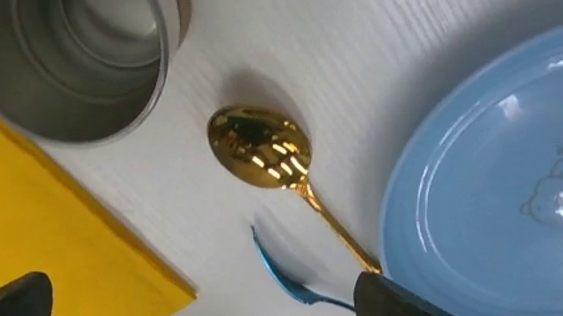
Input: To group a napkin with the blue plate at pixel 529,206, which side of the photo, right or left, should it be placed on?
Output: right
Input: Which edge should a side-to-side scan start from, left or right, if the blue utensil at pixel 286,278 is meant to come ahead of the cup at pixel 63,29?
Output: right
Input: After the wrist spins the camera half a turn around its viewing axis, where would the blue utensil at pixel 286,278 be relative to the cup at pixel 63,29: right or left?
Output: left
